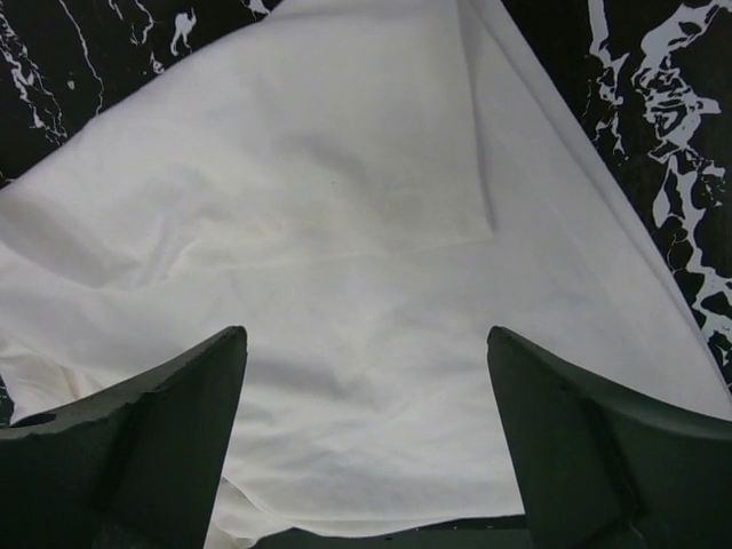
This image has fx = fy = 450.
**Question:** Depth-wise, the spot at (320, 223) or the spot at (671, 39): which comes first?
**Answer:** spot at (671, 39)

**Question:** Depth-wise, the spot at (665, 47) or the spot at (525, 289): which comes first?
**Answer:** spot at (665, 47)

**Question:** Depth-wise, the spot at (687, 92) or the spot at (411, 476): which comes first?
**Answer:** spot at (687, 92)

**Question:** How far does the spot at (403, 86) lie from the point of view of this shot (millimeters)?
**Answer:** 200

